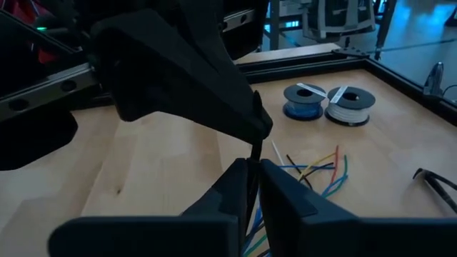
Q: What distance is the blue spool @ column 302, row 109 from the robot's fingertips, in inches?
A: 11.3
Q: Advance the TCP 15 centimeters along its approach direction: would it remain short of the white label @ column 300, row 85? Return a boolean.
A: True
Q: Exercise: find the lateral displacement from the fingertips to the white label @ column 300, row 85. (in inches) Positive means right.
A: 4.3
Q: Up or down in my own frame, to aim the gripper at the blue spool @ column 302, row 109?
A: down
